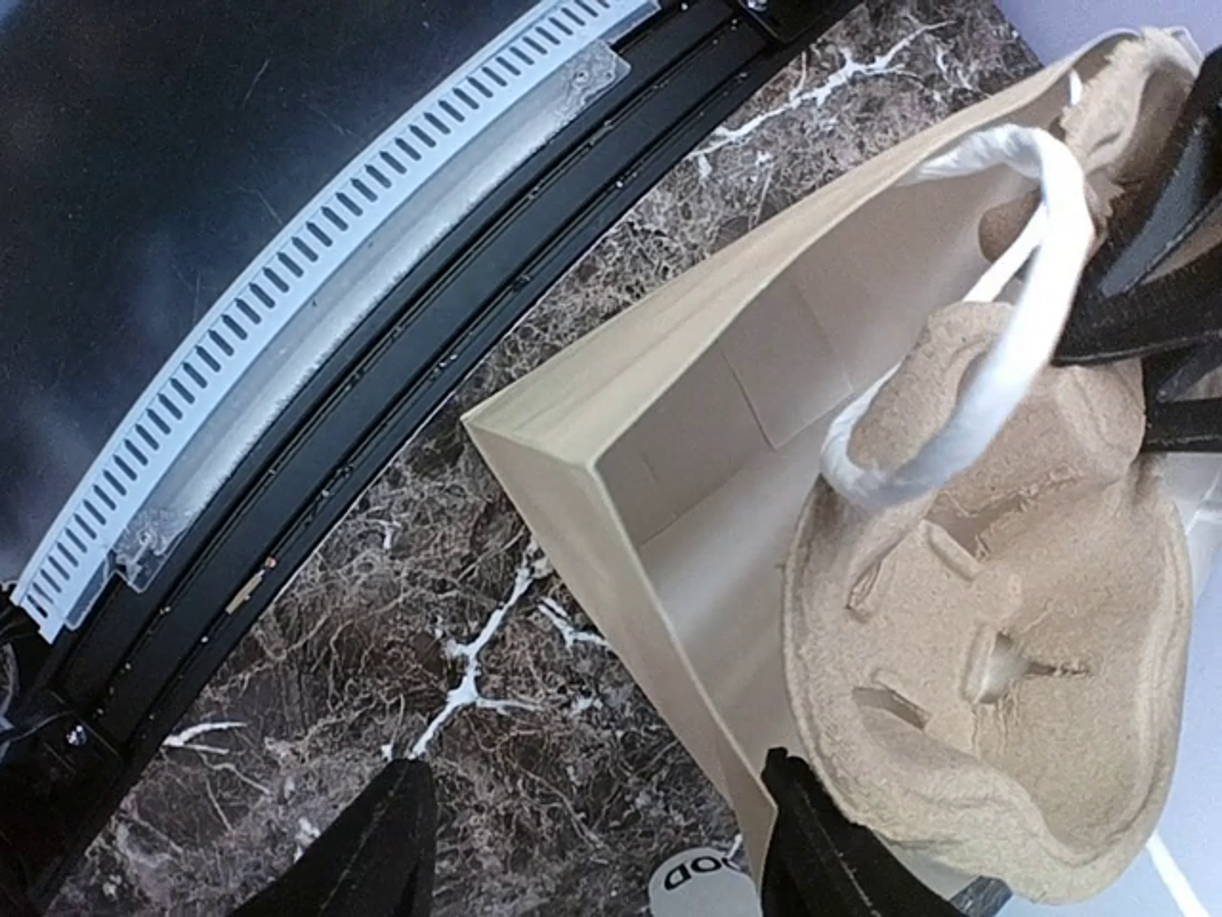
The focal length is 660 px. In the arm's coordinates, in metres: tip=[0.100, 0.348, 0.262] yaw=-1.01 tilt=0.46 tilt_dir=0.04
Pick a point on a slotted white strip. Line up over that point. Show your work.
Slotted white strip: at (65, 572)
Where the gripper would land: (481, 536)
Error right in the image ~ -0.246 m
Error up in the image ~ -0.020 m
Image right, in the arm's axes = (cos(yaw), sin(yaw)) = (cos(-1.01), sin(-1.01)) = (0.532, -0.847)
Image up, in the arm's axes = (-sin(yaw), cos(yaw)) = (0.847, 0.532)
Move = error right * image right + error up * image up = -0.246 * (0.532, -0.847) + (-0.020) * (0.847, 0.532) = (-0.148, 0.198) m
Target = tip + move = (0.100, 0.348) + (-0.148, 0.198) = (-0.048, 0.546) m
Distance to move = sqrt((-0.148)**2 + 0.198**2) = 0.247 m
Already lined up (within 0.02 m)? 0.247 >= 0.02, so no
